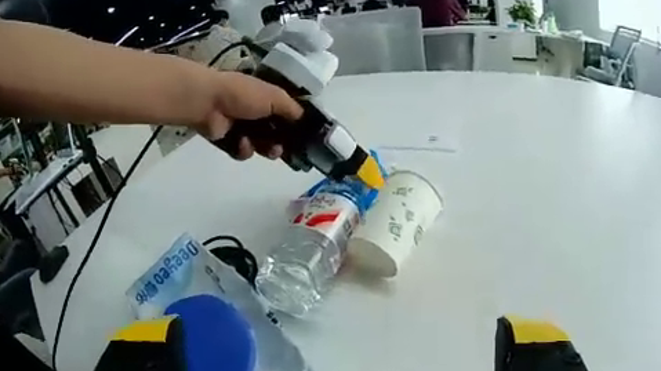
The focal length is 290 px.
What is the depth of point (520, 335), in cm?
7.4
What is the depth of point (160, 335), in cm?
8.1
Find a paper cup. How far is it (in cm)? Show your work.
Location: (399, 221)
Opposite edges: (370, 209), (418, 241)
Size in the image = √((418 - 370)² + (241 - 209)²) = 58 px
Physical size ≈ 5.1 cm
Depth = focal length · physical size / size in the image = 290 · 5.1 / 58 = 25.5 cm
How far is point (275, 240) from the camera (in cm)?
35.1
